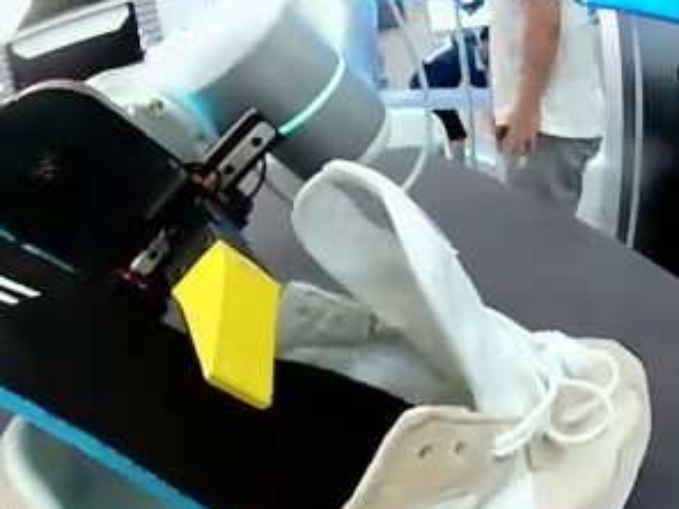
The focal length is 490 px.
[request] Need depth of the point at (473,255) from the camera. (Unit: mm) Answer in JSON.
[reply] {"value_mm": 487}
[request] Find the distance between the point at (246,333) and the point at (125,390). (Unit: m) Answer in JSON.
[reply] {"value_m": 0.034}
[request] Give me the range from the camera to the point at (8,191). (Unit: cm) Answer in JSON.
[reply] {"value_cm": 15.7}
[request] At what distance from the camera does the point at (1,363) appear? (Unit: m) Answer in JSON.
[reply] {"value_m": 0.082}
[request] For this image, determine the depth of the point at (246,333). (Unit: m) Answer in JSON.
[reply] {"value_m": 0.120}
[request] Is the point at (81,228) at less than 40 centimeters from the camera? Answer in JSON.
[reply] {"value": true}
